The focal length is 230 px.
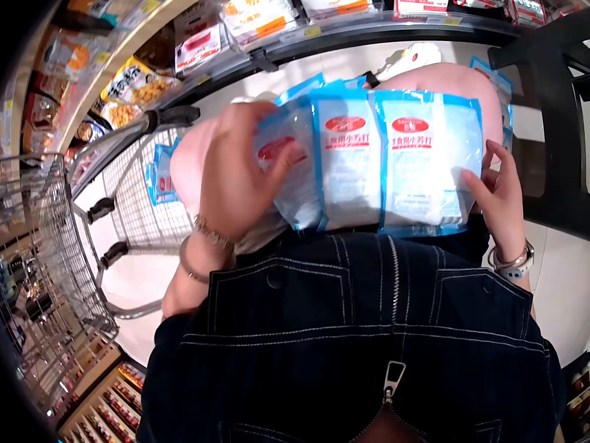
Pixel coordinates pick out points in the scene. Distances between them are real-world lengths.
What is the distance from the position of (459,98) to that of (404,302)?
23.3 centimetres

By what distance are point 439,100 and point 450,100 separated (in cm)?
1.5

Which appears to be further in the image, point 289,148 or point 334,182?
point 334,182

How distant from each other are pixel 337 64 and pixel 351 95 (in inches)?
11.90

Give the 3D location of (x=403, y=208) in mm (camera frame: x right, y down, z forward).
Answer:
(131, -16, 253)

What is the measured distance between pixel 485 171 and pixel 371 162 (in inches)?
6.09

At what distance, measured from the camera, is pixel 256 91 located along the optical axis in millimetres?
493

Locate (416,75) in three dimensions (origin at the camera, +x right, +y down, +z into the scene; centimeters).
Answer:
(15.9, -20.4, 23.3)

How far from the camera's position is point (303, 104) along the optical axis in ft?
0.73

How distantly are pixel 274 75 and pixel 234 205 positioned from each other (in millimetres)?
453

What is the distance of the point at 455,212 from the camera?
233 mm

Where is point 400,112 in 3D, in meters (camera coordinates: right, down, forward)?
(0.111, -0.120, 0.207)

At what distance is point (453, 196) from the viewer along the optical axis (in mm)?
228

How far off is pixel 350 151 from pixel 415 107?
9.2cm

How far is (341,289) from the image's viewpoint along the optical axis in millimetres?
160

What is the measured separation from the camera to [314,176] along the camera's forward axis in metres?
0.26

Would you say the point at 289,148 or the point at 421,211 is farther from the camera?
the point at 421,211

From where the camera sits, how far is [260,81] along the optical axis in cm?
48.3

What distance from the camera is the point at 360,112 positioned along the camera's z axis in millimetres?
228

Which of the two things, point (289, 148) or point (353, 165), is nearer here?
point (289, 148)

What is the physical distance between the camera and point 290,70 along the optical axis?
0.46 m
